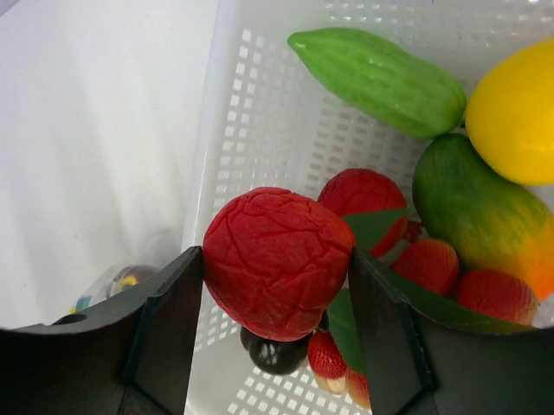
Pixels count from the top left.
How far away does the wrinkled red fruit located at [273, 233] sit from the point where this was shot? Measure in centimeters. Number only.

12.9

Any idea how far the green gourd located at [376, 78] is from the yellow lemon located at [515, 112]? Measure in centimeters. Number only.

8.4

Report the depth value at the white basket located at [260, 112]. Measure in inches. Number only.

9.9

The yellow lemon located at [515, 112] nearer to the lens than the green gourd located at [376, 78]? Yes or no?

yes

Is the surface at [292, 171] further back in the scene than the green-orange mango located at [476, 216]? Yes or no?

yes

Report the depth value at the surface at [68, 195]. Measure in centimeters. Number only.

44.8

